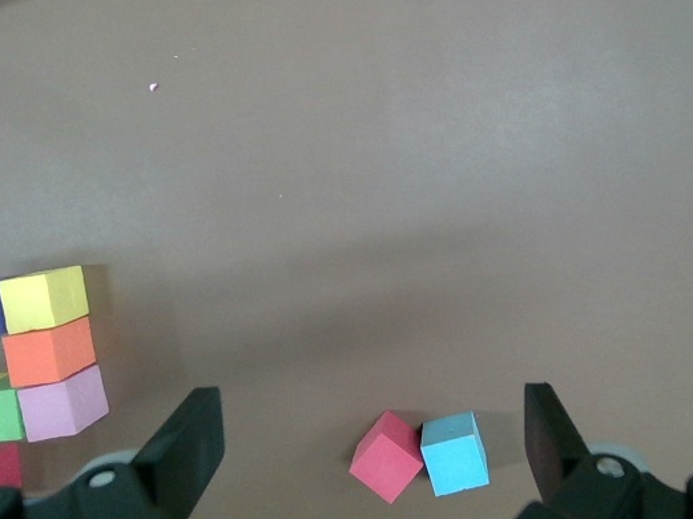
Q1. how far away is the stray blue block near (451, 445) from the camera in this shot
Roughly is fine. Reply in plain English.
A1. The camera sees the stray blue block near (451, 445) at a depth of 22 inches.

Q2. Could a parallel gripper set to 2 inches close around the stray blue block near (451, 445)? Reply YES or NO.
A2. NO

